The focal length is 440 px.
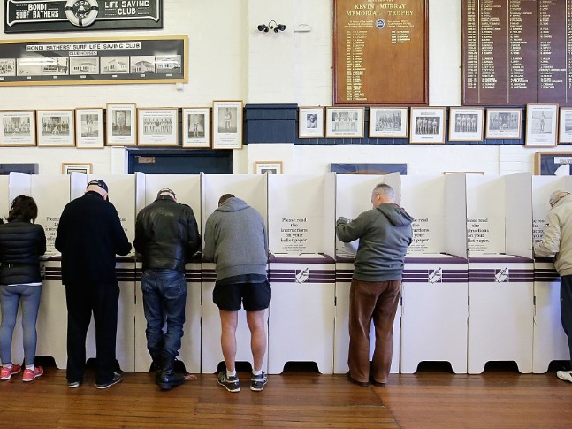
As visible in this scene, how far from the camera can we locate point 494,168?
17.9 feet

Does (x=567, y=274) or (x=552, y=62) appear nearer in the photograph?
(x=567, y=274)

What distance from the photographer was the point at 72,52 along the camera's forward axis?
5127 millimetres

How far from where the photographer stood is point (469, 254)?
455cm

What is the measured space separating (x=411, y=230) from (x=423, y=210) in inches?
28.2

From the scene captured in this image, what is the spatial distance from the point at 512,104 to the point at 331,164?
2176 millimetres

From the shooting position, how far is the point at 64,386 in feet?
11.2

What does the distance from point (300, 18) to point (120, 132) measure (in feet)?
8.18

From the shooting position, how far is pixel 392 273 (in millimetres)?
3823

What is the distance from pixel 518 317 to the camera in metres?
4.32

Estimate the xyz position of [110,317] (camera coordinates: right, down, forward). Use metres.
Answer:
(-1.44, 0.84, 3.42)

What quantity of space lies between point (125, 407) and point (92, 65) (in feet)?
13.1

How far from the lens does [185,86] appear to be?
5.21m

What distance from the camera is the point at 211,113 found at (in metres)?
5.19

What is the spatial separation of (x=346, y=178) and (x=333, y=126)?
1.00 metres

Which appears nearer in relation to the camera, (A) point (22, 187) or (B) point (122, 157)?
(A) point (22, 187)

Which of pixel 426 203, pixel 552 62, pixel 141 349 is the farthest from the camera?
pixel 552 62

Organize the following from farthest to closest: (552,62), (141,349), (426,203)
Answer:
(552,62)
(426,203)
(141,349)

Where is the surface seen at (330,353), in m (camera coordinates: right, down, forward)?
(0.38, 1.26, 4.03)

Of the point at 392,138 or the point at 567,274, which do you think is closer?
the point at 567,274

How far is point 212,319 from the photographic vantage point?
154 inches

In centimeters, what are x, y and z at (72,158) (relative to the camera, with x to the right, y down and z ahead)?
(-258, -67, 507)

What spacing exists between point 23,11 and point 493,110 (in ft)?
18.7
